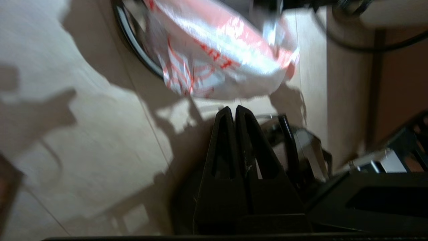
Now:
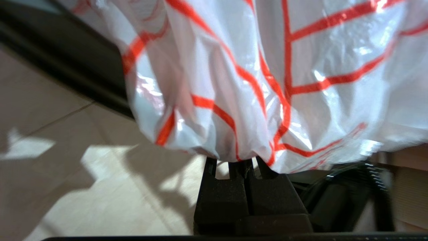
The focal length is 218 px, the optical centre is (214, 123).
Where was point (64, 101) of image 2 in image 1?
[107, 44]
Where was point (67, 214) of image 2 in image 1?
[100, 111]
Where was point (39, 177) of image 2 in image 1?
[89, 86]
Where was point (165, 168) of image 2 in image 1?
[162, 102]
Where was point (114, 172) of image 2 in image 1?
[129, 95]
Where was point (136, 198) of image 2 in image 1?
[140, 115]
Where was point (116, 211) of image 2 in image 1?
[127, 119]
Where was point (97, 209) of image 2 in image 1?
[116, 114]
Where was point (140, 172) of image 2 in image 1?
[145, 100]
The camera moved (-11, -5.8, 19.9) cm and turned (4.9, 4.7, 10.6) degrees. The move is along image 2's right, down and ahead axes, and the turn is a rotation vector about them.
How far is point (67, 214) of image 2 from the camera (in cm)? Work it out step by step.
Same point in image 1: (100, 111)
Lens distortion: small
Without the rotation = (100, 111) rotated by (-4.9, -4.7, -10.6) degrees = (77, 153)
Disparity in y = 153 - 214 = -61 px
Pixels from centre = 153 - 123 = 30 px
Depth = (focal length · move down - pixels from centre · move ahead) / disparity = (218 · (-5.8) - 30 · 19.9) / (-61) = (-1264.4 - 597) / (-61) = -1861.4 / (-61) = 30.5 cm
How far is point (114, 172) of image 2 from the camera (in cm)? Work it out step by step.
Same point in image 1: (129, 95)
Lens distortion: small
Without the rotation = (129, 95) rotated by (-4.9, -4.7, -10.6) degrees = (106, 131)
Disparity in y = 131 - 172 = -41 px
Pixels from centre = 131 - 123 = 8 px
Depth = (focal length · move down - pixels from centre · move ahead) / disparity = (218 · (-5.8) - 8 · 19.9) / (-41) = (-1264.4 - 159.2) / (-41) = -1423.6 / (-41) = 34.7 cm
